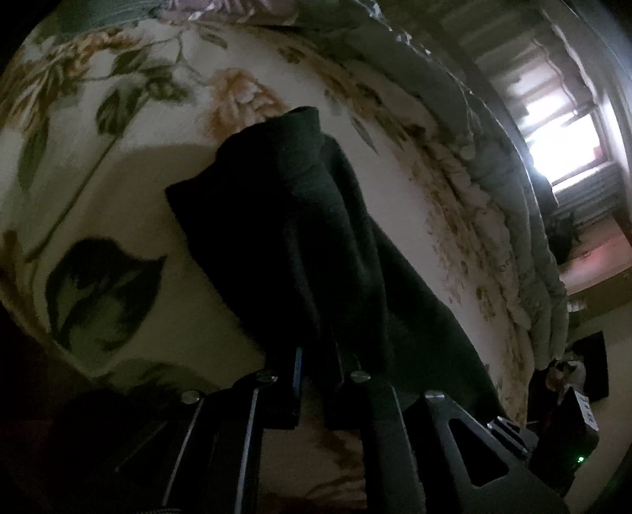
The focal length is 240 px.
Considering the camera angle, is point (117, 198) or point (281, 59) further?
point (281, 59)

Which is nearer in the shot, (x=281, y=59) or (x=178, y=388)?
(x=178, y=388)

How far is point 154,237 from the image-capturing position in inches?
4.89

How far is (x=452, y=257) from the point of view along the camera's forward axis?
406 millimetres

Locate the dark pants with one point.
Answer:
(316,237)

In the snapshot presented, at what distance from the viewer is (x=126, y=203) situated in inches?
4.57

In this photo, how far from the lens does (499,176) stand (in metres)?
0.539

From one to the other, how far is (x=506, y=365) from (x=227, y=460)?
786 mm

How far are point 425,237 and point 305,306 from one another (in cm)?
29.8

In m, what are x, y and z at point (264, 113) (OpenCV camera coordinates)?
(-0.048, -0.159, 0.215)

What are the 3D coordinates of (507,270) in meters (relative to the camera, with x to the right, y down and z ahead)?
(0.643, 0.013, 0.609)

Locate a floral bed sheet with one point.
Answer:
(117, 177)

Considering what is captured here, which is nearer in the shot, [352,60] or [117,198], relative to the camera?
[117,198]

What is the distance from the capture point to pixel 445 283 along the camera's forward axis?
1.134ft

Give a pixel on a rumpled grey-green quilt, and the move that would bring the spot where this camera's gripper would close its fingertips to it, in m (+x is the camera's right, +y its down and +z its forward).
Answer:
(493, 177), offset (0.552, -0.303, 0.419)

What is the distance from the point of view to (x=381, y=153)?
36.1cm

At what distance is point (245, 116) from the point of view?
0.643ft

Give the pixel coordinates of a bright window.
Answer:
(560, 138)

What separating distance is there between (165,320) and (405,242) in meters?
0.283

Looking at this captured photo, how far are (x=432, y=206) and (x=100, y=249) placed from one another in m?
0.493

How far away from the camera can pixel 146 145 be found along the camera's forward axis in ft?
0.424
